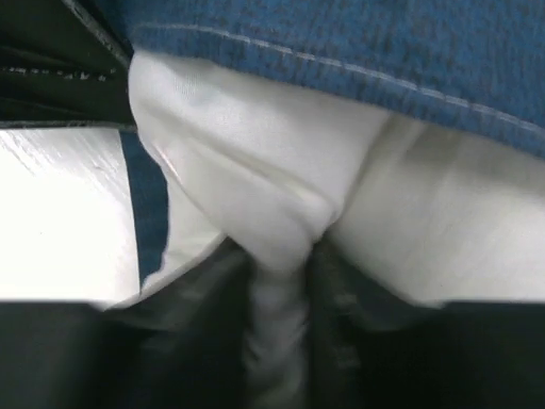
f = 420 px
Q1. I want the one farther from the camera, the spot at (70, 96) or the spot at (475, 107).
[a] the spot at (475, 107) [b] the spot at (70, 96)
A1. b

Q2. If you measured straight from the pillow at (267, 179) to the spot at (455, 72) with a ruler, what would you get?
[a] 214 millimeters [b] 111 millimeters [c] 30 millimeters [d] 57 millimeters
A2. d

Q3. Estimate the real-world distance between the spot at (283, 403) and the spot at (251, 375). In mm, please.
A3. 13 millimeters

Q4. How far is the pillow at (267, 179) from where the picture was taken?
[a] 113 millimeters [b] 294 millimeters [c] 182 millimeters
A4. a

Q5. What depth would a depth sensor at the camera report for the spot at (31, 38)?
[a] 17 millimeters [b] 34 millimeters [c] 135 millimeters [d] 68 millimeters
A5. c

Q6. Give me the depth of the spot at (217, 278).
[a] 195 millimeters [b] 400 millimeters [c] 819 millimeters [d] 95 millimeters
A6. d

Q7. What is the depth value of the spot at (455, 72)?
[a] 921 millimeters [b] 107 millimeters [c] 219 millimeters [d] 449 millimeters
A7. b

